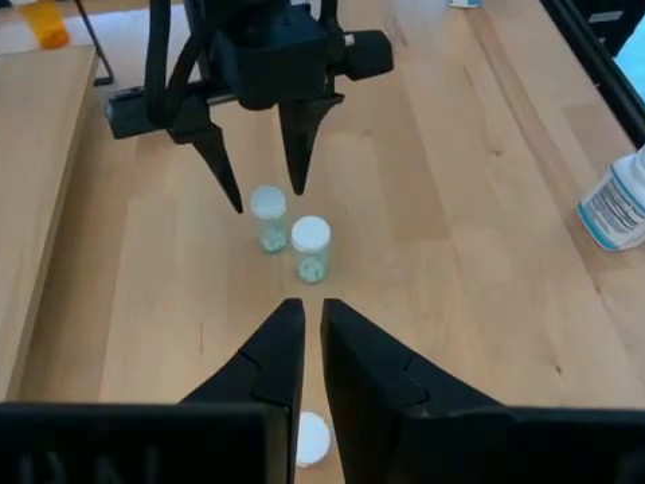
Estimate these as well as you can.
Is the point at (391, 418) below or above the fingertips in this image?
The point at (391, 418) appears below the fingertips in the image.

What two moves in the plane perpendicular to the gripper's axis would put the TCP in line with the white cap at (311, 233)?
In the gripper's frame, pointing the fingers straight at the white cap at (311, 233) calls for a shift of 0.015 m right and 0.039 m down.

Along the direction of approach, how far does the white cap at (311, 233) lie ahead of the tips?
The along-axis distance from the fingertips to the white cap at (311, 233) works out to 0.191 m.

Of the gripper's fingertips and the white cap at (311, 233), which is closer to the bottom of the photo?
The gripper's fingertips are closer to the bottom edge than the white cap at (311, 233).

